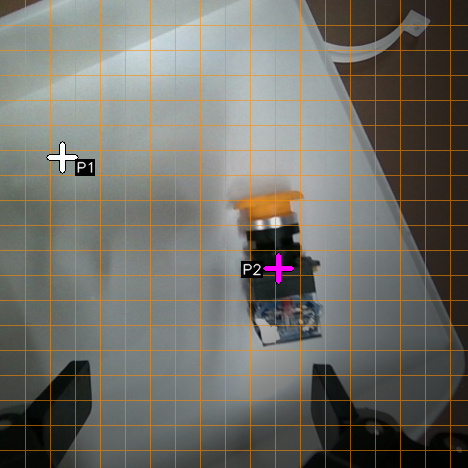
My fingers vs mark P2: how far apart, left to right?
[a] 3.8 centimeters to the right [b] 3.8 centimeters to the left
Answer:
a
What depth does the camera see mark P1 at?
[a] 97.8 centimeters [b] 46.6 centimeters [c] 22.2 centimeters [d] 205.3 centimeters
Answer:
c
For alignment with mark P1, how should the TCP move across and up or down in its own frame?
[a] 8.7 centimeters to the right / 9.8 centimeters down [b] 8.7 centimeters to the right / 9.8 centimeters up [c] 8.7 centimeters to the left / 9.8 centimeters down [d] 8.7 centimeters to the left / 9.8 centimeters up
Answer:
d
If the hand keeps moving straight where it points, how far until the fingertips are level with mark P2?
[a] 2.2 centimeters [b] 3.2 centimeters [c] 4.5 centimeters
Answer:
c
